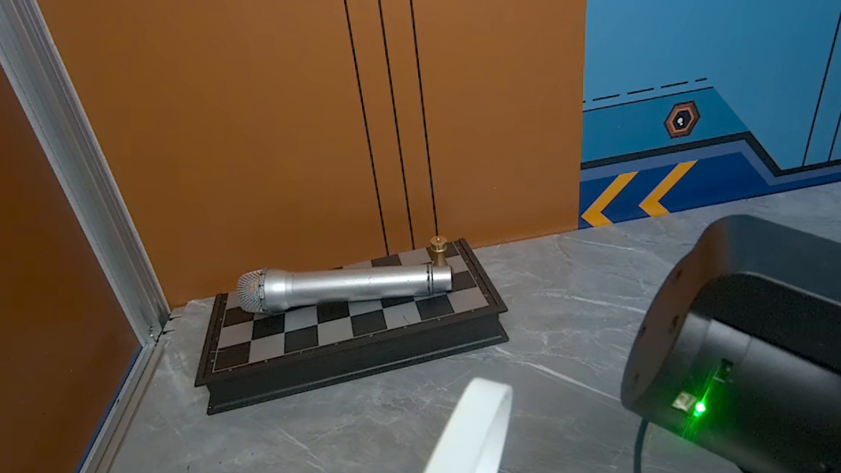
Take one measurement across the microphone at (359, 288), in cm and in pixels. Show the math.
Physical span ≈ 22.8 cm
Endpoints: (236, 292), (451, 286)
Span in the image = sqrt((451 - 236)^2 + (292 - 286)^2) = 215 px
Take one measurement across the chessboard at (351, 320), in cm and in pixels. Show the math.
Physical span ≈ 31.3 cm
Endpoints: (200, 358), (492, 286)
Span in the image = sqrt((492 - 200)^2 + (358 - 286)^2) = 301 px
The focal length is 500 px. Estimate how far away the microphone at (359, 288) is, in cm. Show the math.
Depth = focal length * physical span / span in the image = 500 * 22.8 / 215 = 53.0 cm
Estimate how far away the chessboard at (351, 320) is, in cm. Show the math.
Depth = focal length * physical span / span in the image = 500 * 31.3 / 301 = 52.0 cm
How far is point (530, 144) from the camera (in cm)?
65.9
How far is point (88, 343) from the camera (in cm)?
57.9
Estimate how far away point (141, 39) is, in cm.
55.8
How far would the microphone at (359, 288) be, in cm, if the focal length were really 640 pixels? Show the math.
Depth = focal length * physical span / span in the image = 640 * 22.8 / 215 = 67.9 cm
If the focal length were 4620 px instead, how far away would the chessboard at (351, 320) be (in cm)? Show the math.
Depth = focal length * physical span / span in the image = 4620 * 31.3 / 301 = 480.4 cm
